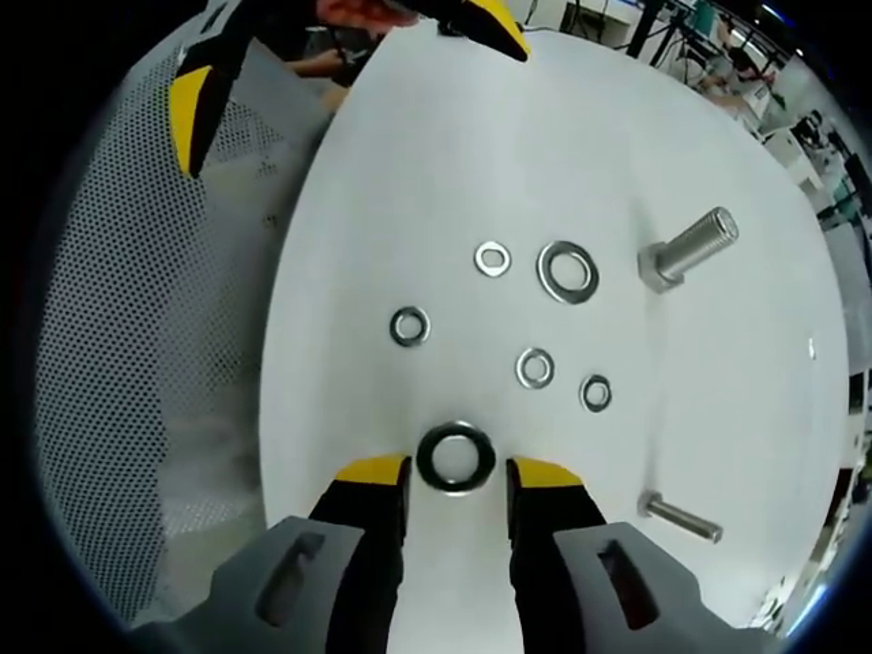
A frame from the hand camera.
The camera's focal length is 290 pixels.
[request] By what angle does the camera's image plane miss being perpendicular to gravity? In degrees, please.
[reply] 13
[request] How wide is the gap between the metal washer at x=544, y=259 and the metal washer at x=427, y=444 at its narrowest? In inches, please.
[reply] 2.9
